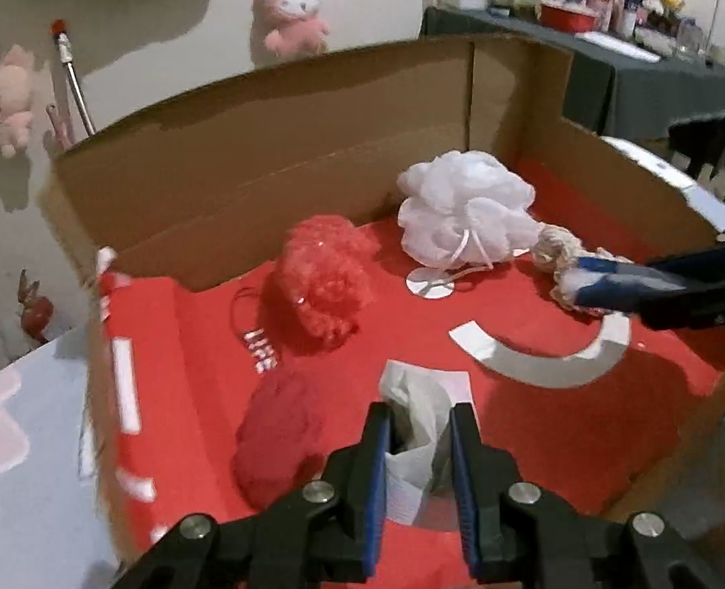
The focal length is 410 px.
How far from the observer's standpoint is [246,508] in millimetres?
171

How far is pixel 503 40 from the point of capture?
24.9cm

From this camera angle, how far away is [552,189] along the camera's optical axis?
0.314 metres

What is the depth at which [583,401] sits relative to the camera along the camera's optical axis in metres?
0.198

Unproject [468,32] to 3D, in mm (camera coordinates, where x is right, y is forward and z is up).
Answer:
(259, 912, 710)

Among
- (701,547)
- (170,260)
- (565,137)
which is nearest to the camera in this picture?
(701,547)

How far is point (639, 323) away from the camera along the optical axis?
23.0cm

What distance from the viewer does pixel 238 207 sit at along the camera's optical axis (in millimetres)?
257

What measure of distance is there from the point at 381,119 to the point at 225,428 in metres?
0.215

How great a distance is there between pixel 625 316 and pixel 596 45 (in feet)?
2.873

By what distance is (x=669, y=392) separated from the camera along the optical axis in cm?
19.1

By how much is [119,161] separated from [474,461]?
0.756 feet

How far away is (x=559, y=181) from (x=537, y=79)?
0.090m

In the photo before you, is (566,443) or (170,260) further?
(170,260)

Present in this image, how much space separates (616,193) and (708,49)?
5.528ft

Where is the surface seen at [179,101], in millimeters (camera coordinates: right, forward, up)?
(-105, 195, 107)

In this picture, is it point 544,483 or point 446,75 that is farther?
point 446,75

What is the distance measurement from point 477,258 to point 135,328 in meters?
0.214

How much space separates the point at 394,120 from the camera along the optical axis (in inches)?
10.47

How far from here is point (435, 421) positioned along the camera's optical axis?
107 mm

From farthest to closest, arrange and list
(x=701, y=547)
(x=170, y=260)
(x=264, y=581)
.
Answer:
(x=170, y=260), (x=701, y=547), (x=264, y=581)

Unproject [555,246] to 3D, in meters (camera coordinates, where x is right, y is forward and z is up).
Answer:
(0.128, 0.250, 0.033)

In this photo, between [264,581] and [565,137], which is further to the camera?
[565,137]
